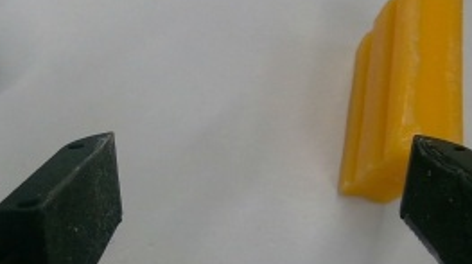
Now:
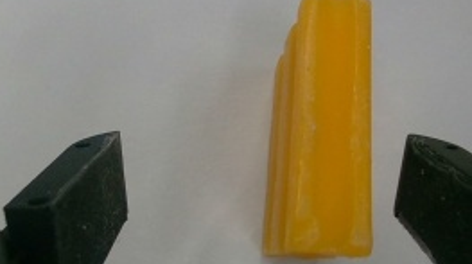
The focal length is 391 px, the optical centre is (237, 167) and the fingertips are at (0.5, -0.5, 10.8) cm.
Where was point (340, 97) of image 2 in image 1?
[438, 43]
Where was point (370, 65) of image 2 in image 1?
[461, 26]
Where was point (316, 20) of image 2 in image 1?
out of view
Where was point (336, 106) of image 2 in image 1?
[435, 48]
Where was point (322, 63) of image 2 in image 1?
[424, 17]
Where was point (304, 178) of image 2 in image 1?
[409, 94]
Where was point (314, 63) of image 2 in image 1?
[419, 15]
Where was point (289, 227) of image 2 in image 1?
[395, 131]
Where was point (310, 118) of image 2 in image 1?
[415, 52]
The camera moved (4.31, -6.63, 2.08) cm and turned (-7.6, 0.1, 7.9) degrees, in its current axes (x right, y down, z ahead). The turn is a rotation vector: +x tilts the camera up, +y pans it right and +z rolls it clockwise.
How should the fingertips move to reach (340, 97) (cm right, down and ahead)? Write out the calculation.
Same point in image 1: (438, 43)
Lens distortion: small
Corrected for the turn = (438, 43) rotated by (7.6, -0.1, -7.9) degrees = (425, -45)
Parallax in y = -45 - 97 = -142 px
Pixels from centre = -45 - 167 = -212 px
Depth = (focal length * move down - pixels from centre * move ahead) / parallax = (391 * (-6.63) - (-212) * 2.08) / (-142) = (-2592.33 - (-440.96)) / (-142) = -2151.37 / (-142) = 15.2 cm
Right of the camera = (x - centre x) * depth / focal length = (340 - 237) * 15.2 / 391 = 4.0 cm
Down from the camera = (y - centre y) * depth / focal length = (97 - 167) * 15.2 / 391 = -2.7 cm
Offset = (right, down, depth) - fingertips = (4.0, -2.7, 15.2) - (0.5, -0.5, 10.8) = (3.5, -2.2, 4.4) cm
Is that point where the fingertips would close? no
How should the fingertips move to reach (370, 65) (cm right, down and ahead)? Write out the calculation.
Same point in image 1: (461, 26)
Lens distortion: small
Corrected for the turn = (461, 26) rotated by (7.6, -0.1, -7.9) degrees = (448, -68)
Parallax in y = -68 - 65 = -133 px
Pixels from centre = -68 - 167 = -235 px
Depth = (focal length * move down - pixels from centre * move ahead) / parallax = (391 * (-6.63) - (-235) * 2.08) / (-133) = (-2592.33 - (-488.8)) / (-133) = -2103.53 / (-133) = 15.8 cm
Right of the camera = (x - centre x) * depth / focal length = (370 - 237) * 15.8 / 391 = 5.4 cm
Down from the camera = (y - centre y) * depth / focal length = (65 - 167) * 15.8 / 391 = -4.1 cm
Offset = (right, down, depth) - fingertips = (5.4, -4.1, 15.8) - (0.5, -0.5, 10.8) = (4.9, -3.6, 5.0) cm
Is that point where the fingertips would close? no
